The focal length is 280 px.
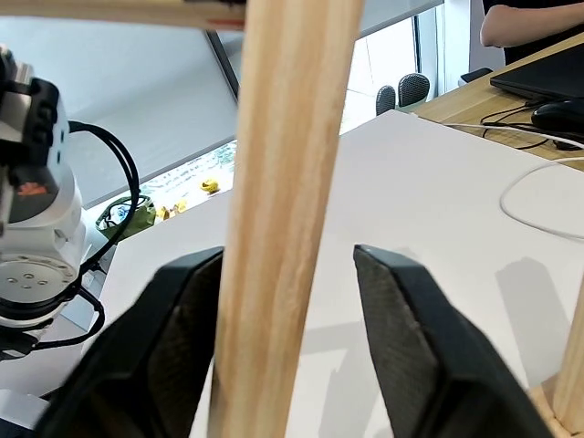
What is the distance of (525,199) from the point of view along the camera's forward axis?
32.8 cm

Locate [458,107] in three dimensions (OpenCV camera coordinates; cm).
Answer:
(33.6, -25.7, 55.9)

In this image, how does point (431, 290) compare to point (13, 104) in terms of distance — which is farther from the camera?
point (13, 104)

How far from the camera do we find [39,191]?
124mm

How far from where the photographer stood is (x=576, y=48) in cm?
53.5

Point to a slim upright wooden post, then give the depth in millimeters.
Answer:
(284, 182), 63 millimeters

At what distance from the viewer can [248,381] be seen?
0.245 feet

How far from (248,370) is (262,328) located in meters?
0.01

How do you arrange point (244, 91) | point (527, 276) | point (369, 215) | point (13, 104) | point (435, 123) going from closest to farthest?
1. point (244, 91)
2. point (13, 104)
3. point (527, 276)
4. point (369, 215)
5. point (435, 123)

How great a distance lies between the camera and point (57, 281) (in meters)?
0.20

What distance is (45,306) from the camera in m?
0.21

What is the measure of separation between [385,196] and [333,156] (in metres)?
0.39

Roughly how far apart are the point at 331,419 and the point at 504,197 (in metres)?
0.32

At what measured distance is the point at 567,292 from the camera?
9.44 inches

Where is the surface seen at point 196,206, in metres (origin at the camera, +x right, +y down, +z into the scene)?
(-0.211, -0.063, 0.615)

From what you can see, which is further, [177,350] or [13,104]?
[13,104]

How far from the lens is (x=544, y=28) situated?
67.1 centimetres
